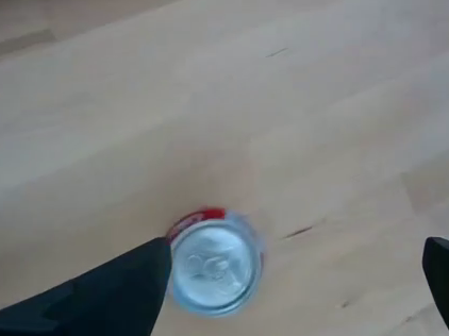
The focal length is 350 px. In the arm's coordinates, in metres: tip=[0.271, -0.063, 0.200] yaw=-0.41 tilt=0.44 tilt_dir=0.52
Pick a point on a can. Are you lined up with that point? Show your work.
Can: pixel (217, 246)
Spot straight below the gripper: (238, 225)
Gap right in the image ≈ -0.012 m
Gap up in the image ≈ -0.012 m
Image right, in the arm's axes = (cos(yaw), sin(yaw)) = (cos(-0.41), sin(-0.41)) = (0.917, -0.399)
Image up, in the arm's axes = (-sin(yaw), cos(yaw)) = (0.399, 0.917)
Move = gap right × image right + gap up × image up = -0.012 × (0.917, -0.399) + (-0.012) × (0.399, 0.917) = (-0.016, -0.006) m
New position = tip + move = (0.271, -0.063) + (-0.016, -0.006) = (0.255, -0.069) m
Distance to move = √((-0.016)² + (-0.006)²) = 0.017 m
Lined up (within 0.02 m)? 0.017 < 0.02, so yes
